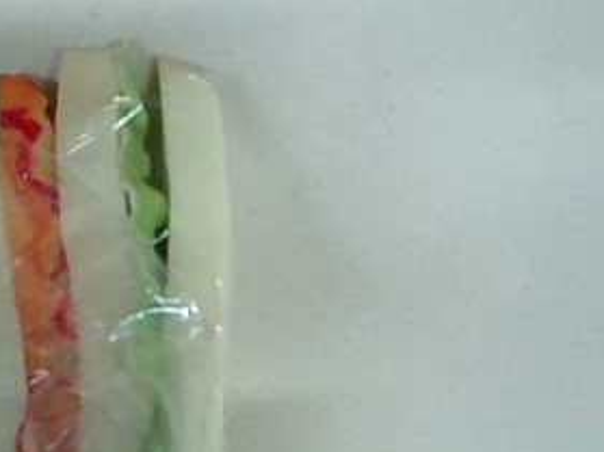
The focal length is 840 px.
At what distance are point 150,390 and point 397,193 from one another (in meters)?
0.085

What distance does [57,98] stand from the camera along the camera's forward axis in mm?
165

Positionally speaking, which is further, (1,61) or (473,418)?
(473,418)

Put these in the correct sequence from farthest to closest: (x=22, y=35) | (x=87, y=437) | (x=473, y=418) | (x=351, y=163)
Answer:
1. (x=473, y=418)
2. (x=351, y=163)
3. (x=22, y=35)
4. (x=87, y=437)

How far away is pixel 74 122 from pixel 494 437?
0.135 m

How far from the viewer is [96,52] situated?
16.4 cm

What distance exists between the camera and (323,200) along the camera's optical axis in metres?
0.193

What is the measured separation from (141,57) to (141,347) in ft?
0.225

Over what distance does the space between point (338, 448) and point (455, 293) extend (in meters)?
0.048

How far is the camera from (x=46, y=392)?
131 millimetres

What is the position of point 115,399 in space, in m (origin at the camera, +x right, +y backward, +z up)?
(-0.029, -0.130, -0.027)

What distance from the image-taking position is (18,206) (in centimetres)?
14.3

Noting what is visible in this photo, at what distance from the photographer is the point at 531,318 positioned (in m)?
0.212

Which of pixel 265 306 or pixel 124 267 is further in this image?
pixel 265 306

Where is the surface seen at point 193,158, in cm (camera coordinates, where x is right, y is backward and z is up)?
(-2.1, -15.7, 1.3)

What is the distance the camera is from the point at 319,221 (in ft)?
0.638

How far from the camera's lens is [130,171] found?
151 millimetres

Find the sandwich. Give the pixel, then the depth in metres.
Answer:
(87, 318), 0.136 metres
